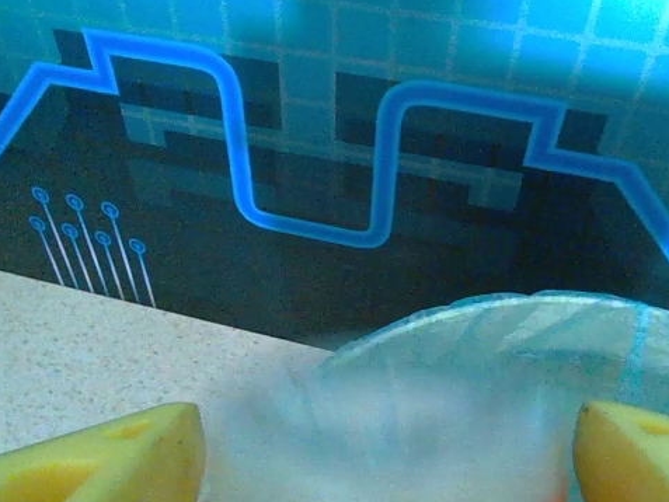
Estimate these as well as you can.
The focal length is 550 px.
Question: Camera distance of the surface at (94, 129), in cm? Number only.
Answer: 46

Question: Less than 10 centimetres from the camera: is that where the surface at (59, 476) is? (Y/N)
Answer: Y

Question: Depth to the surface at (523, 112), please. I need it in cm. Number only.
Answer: 33

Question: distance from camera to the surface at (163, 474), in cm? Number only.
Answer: 8

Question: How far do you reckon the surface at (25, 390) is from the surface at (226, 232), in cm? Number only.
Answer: 24

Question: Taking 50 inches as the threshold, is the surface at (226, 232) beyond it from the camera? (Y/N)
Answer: N

